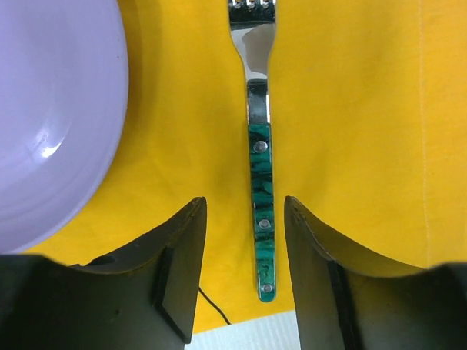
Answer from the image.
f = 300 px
Q: Relative to the cloth at [378, 65], is steering to the left a move away from or toward it?
A) away from
B) toward
A: A
Q: Which side of the frame, left or right, is free of the cloth at [378, 65]?
A) left
B) right
A: A
